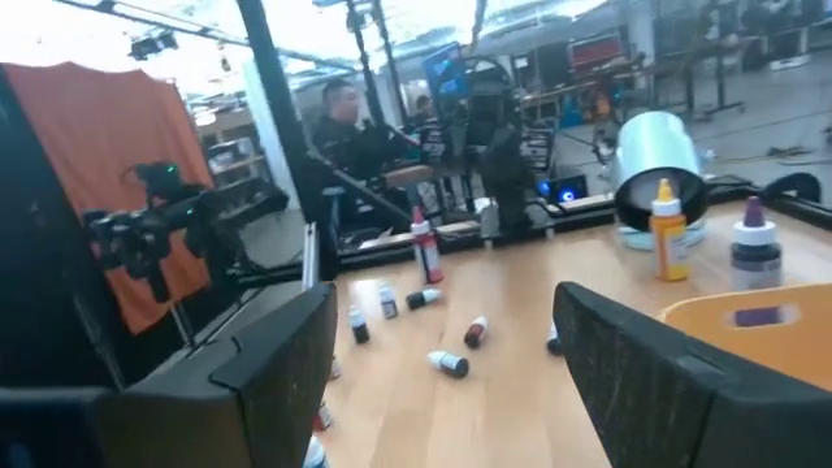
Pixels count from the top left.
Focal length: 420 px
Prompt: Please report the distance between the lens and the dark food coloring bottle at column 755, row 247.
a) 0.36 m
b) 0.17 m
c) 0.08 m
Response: a

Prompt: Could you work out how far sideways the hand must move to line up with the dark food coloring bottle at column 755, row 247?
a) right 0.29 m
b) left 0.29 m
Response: a

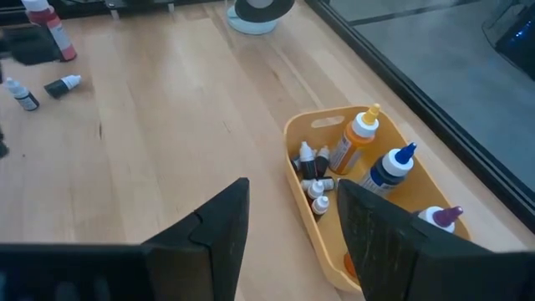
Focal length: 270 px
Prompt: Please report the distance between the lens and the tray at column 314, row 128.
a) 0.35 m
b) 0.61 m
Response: a

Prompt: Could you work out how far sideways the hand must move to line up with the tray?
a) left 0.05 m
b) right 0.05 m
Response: b

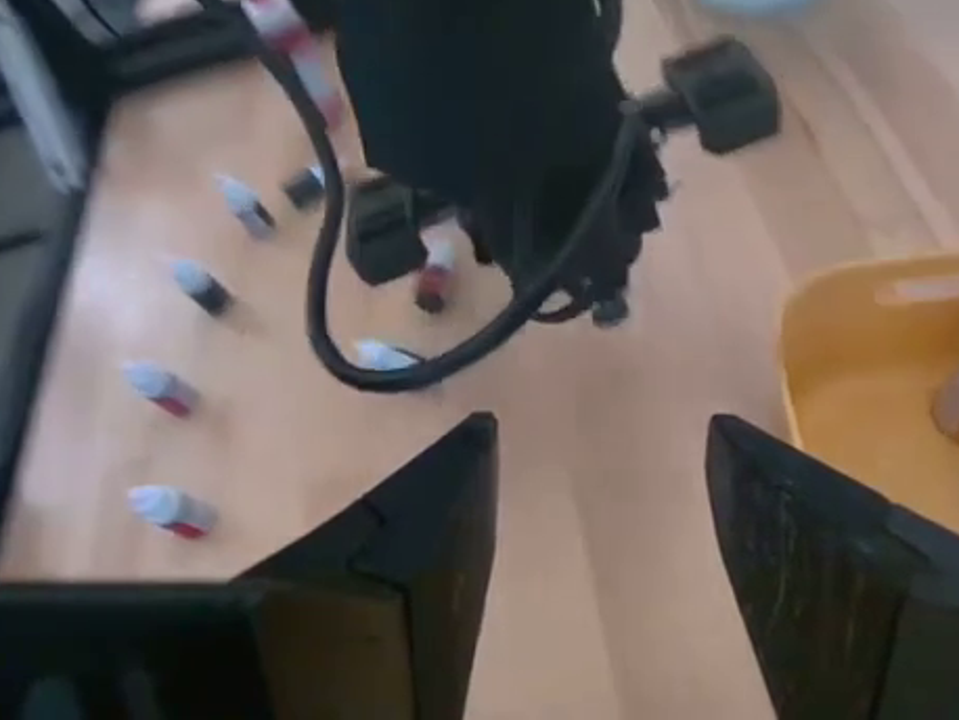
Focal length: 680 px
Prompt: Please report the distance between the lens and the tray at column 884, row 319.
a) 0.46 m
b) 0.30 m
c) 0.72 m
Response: b

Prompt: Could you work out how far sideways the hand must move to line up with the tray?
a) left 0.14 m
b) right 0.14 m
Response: b

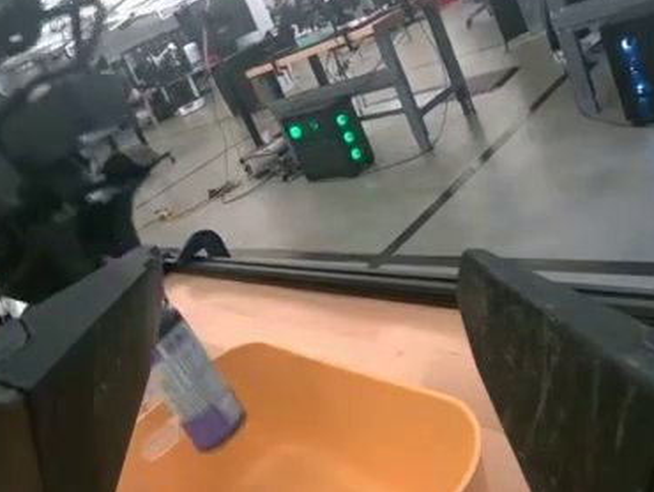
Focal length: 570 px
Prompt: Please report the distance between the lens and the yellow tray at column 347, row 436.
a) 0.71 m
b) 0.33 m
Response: b

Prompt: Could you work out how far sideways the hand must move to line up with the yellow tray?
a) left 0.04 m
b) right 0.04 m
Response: b

